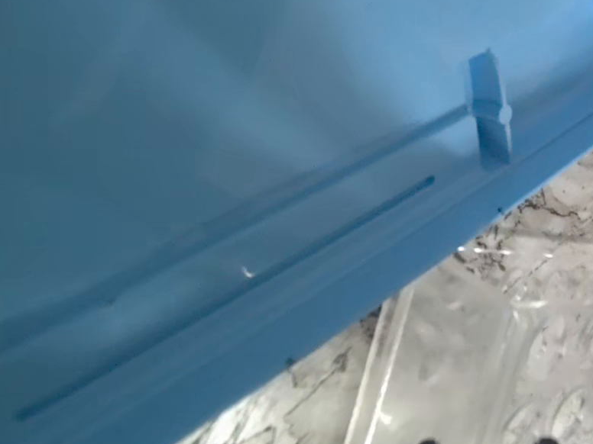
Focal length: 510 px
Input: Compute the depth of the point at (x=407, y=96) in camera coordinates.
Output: 9.6 cm from the camera.
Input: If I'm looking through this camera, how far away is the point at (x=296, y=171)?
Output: Depth: 9.2 cm.
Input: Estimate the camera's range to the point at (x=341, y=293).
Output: Its depth is about 9.4 cm.
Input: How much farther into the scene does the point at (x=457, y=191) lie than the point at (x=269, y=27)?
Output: 2.1 cm farther.
